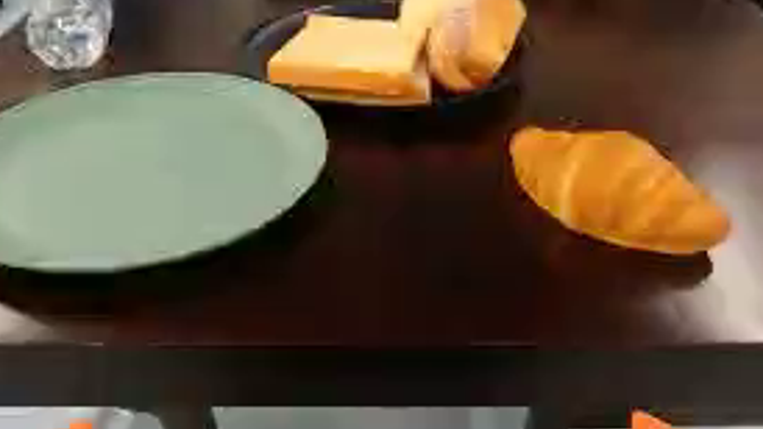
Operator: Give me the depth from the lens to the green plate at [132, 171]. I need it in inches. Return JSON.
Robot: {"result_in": 17.5}
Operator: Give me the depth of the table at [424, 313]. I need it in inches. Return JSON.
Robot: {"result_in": 13.6}
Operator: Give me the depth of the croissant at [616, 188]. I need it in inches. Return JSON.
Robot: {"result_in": 14.8}
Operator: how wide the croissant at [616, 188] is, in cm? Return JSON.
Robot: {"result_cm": 6.5}
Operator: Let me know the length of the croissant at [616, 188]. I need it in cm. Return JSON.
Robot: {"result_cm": 12.8}
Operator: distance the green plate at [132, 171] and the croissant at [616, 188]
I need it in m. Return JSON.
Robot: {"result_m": 0.305}
